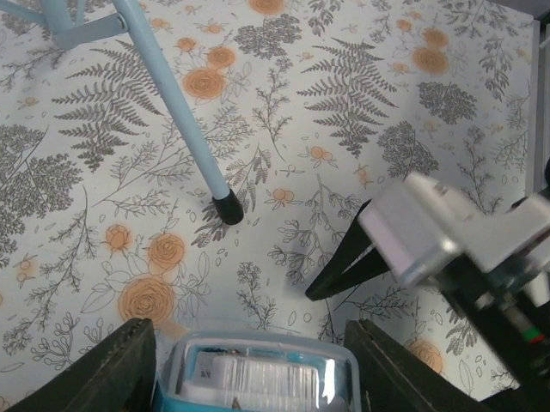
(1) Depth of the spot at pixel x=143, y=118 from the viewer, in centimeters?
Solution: 33.0cm
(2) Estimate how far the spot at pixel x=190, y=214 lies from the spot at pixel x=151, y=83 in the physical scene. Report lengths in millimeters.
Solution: 145mm
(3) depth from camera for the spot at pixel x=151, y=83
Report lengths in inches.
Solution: 13.7in
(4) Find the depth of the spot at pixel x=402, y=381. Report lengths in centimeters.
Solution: 6.4cm
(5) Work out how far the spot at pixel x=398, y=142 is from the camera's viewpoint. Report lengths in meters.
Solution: 0.363m
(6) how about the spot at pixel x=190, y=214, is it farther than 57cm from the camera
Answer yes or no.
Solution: no
